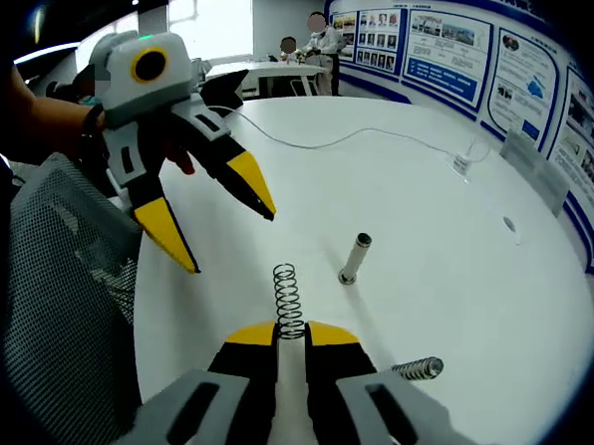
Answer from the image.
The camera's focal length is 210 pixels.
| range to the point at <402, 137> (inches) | 17.3 |
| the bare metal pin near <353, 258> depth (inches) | 6.3 |
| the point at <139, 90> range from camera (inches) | 3.7 |
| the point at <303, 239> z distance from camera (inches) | 8.6 |
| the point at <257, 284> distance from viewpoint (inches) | 7.2 |
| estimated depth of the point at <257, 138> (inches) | 15.1 |
